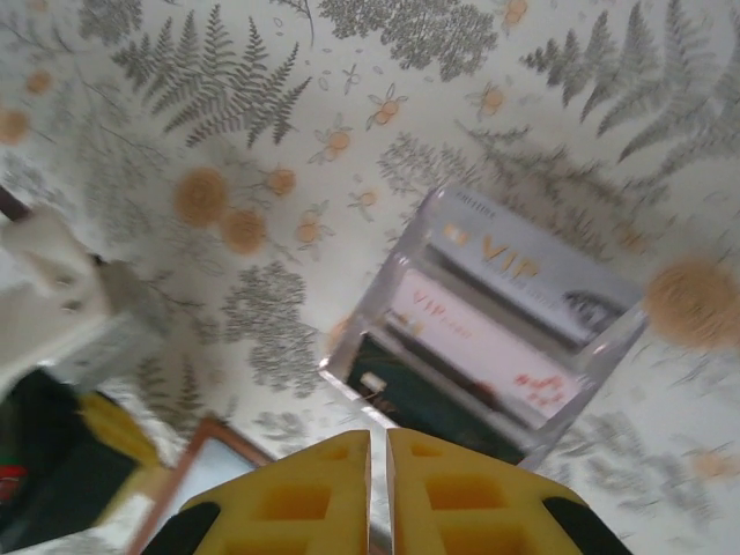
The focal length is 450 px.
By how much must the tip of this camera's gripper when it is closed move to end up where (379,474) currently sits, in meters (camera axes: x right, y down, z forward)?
(0.002, 0.073, 0.153)

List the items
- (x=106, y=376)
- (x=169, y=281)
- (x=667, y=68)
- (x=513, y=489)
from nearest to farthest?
(x=513, y=489) → (x=106, y=376) → (x=667, y=68) → (x=169, y=281)

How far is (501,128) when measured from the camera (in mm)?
260

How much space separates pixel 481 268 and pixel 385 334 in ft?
0.18

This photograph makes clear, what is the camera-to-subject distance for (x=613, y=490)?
0.22 meters

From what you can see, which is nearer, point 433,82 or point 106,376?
point 106,376

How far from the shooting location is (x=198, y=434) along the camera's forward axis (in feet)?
0.89

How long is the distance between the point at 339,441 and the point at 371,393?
0.15 m

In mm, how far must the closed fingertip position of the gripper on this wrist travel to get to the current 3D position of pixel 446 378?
117

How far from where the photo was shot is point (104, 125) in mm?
321

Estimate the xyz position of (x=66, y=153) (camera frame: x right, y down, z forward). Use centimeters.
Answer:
(-22.3, -9.0, 32.5)

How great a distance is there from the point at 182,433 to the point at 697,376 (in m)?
0.29

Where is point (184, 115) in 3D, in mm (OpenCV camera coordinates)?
(-130, -111, 308)

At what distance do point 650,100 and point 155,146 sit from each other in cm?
30.9

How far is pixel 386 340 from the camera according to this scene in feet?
0.69

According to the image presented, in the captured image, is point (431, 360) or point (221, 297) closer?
point (431, 360)

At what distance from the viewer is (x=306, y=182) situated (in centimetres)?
28.1

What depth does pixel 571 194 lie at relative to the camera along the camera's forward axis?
0.810 feet

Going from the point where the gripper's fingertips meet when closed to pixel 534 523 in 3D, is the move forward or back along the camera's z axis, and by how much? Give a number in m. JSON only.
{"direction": "back", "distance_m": 0.036}

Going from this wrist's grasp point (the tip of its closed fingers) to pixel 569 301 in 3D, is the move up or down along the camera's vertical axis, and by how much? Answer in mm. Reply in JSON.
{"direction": "up", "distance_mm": 26}

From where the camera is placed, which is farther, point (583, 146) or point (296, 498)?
point (583, 146)

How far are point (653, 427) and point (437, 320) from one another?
0.12 m

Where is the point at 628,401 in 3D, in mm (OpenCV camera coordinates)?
(129, 63, 227)

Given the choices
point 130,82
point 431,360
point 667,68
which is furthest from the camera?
point 130,82

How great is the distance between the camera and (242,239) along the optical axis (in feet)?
0.93

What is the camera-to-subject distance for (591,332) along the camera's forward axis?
191 mm

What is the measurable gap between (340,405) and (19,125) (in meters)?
0.32
